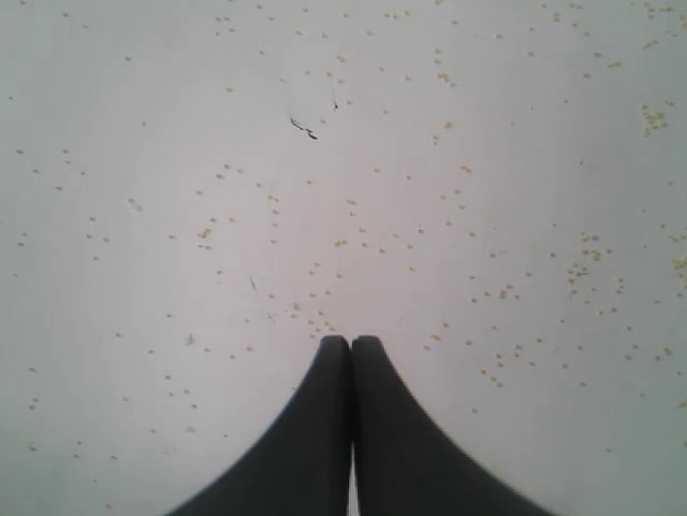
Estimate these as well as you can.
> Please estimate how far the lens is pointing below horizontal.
86°.
